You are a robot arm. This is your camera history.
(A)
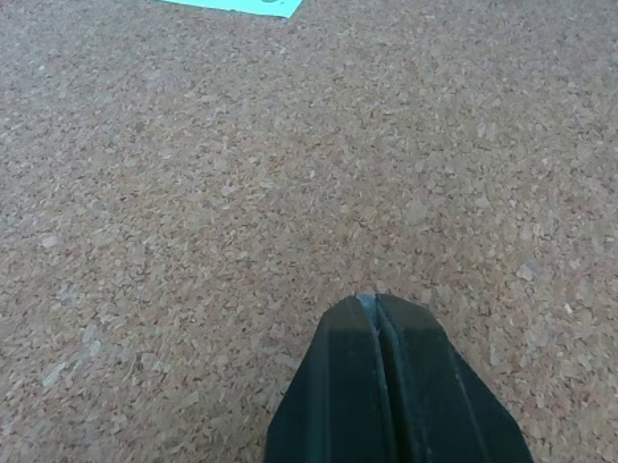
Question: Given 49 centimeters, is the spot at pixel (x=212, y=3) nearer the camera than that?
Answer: yes

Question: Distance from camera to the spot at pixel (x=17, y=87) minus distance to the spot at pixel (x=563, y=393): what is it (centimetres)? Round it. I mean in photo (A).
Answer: 8 centimeters

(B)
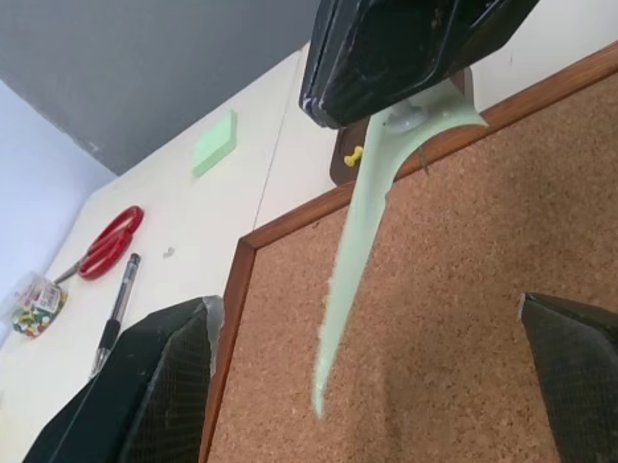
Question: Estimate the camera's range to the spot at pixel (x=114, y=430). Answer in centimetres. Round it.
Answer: 6 centimeters

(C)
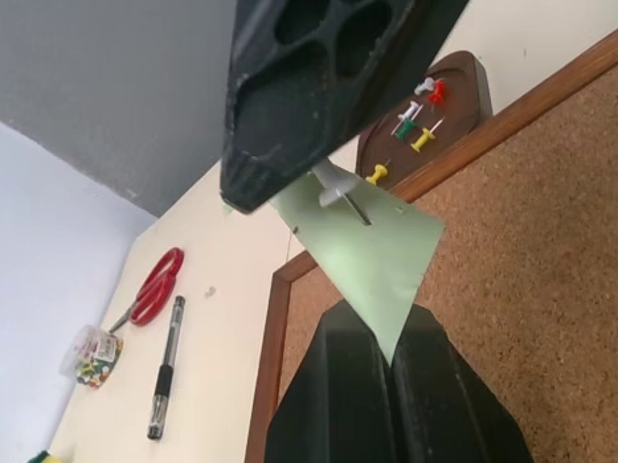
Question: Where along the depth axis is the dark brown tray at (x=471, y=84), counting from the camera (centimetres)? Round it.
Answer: 27 centimeters

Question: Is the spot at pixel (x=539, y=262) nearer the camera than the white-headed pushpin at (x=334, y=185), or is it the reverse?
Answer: the white-headed pushpin at (x=334, y=185)

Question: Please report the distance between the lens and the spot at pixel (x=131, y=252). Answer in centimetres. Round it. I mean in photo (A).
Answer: 12 centimeters

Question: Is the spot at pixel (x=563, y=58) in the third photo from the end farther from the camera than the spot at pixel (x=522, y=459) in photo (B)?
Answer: yes

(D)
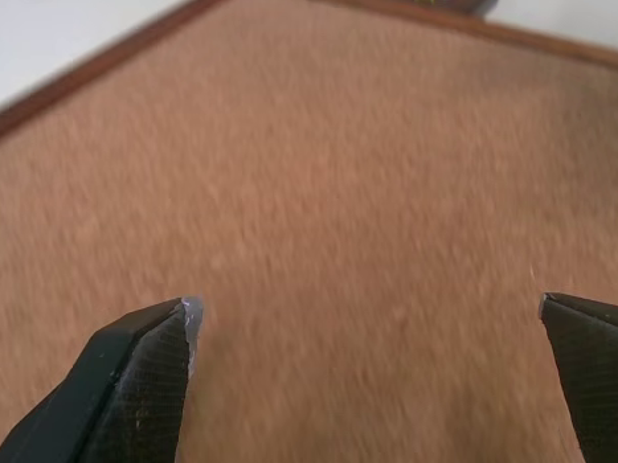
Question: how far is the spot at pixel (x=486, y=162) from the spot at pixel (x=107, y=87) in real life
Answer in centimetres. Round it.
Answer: 18 centimeters

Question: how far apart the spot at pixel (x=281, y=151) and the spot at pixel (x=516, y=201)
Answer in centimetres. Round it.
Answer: 10 centimeters

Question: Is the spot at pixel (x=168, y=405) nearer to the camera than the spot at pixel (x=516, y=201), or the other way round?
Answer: the spot at pixel (x=168, y=405)

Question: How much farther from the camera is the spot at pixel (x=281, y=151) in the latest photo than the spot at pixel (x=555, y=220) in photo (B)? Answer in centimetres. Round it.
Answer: 4 centimeters

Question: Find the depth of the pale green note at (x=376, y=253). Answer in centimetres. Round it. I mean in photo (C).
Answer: 8 centimeters

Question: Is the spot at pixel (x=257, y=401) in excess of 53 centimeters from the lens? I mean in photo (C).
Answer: no

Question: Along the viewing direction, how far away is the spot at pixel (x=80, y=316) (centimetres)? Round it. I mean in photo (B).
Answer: 48 centimeters

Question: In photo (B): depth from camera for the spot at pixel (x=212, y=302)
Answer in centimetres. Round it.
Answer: 10 centimeters

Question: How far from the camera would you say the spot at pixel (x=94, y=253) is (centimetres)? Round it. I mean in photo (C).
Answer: 73 centimeters

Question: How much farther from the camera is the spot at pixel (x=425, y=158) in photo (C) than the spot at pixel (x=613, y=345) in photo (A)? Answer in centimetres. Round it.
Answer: 17 centimeters

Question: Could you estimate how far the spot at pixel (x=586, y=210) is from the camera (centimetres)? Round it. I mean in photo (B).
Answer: 18 centimeters

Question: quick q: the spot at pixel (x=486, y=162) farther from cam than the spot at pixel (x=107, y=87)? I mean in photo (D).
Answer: no

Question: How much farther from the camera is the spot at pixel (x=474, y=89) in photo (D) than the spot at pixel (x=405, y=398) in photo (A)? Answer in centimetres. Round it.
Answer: 19 centimeters

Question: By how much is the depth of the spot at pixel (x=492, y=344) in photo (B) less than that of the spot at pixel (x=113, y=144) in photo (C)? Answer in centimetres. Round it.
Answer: 57 centimeters

